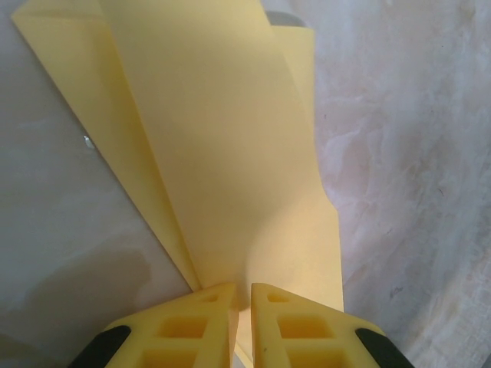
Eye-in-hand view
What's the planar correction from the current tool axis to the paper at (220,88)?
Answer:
0.6 cm to the left, 6.1 cm up
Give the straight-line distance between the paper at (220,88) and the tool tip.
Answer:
around 6.2 cm
